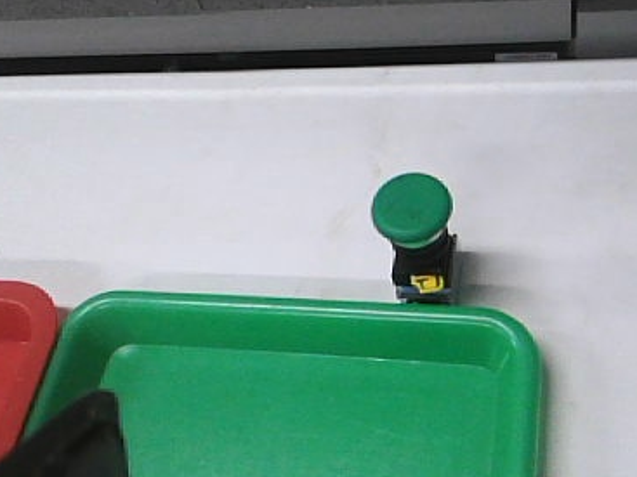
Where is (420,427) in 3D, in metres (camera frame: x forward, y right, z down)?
(0.414, 0.050, 0.091)

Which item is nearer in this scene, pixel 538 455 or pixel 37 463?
pixel 37 463

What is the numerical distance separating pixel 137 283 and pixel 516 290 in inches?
8.50

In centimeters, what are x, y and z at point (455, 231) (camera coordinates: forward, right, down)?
(47.0, 7.6, -0.4)

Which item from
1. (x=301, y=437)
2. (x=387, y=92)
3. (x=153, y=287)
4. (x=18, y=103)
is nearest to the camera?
(x=301, y=437)

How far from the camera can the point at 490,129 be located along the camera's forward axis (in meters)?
0.504

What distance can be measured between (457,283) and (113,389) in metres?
0.190

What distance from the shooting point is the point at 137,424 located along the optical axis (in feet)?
1.481

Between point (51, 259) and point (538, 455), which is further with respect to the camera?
point (51, 259)

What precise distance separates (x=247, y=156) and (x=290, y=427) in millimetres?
184

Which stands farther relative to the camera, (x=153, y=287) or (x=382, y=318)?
(x=153, y=287)

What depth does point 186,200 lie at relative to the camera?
53.1 cm

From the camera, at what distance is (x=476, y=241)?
1.522ft

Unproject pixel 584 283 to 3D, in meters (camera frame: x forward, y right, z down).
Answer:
(0.436, 0.138, 0.024)

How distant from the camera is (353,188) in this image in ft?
1.655

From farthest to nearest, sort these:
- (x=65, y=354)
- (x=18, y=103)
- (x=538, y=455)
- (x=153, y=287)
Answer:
(x=18, y=103), (x=153, y=287), (x=65, y=354), (x=538, y=455)

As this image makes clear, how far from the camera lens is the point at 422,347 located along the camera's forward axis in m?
0.426

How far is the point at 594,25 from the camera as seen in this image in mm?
503

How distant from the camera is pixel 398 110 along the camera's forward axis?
1.737ft

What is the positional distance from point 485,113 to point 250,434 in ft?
0.765

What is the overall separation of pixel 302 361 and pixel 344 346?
25 mm

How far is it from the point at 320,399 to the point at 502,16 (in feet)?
0.837

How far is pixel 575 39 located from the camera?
1.694 feet
